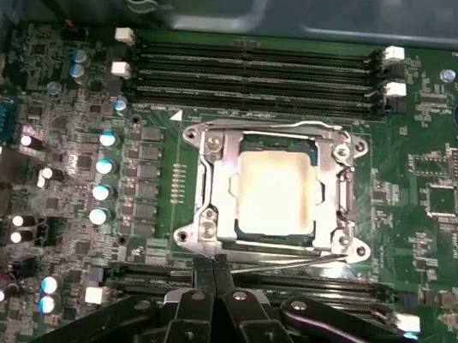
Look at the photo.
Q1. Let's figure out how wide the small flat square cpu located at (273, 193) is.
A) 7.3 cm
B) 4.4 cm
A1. B

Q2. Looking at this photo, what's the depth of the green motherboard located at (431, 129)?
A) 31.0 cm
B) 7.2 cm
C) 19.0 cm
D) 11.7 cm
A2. C

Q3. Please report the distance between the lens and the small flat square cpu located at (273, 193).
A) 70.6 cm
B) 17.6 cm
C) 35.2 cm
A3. B

